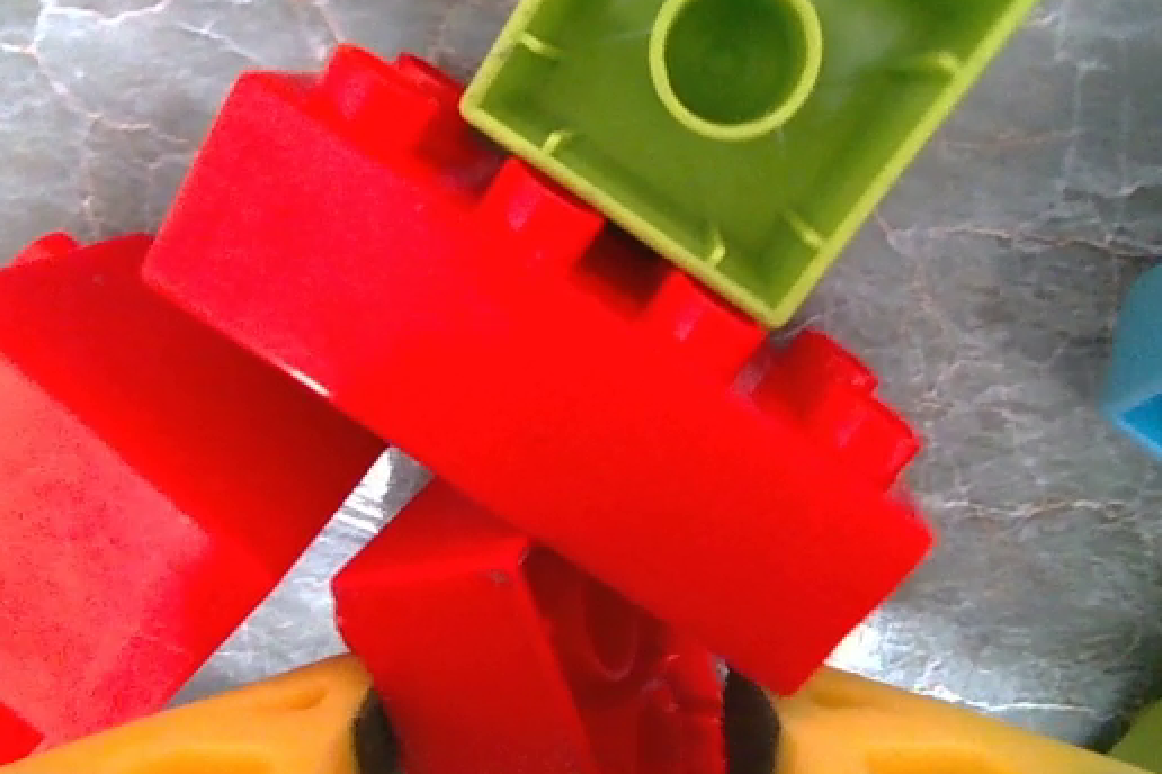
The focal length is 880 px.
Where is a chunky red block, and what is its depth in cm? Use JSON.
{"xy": [460, 304], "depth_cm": 6.7}
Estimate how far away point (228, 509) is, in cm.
7.7
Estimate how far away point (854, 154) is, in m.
0.074
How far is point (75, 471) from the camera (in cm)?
7.5
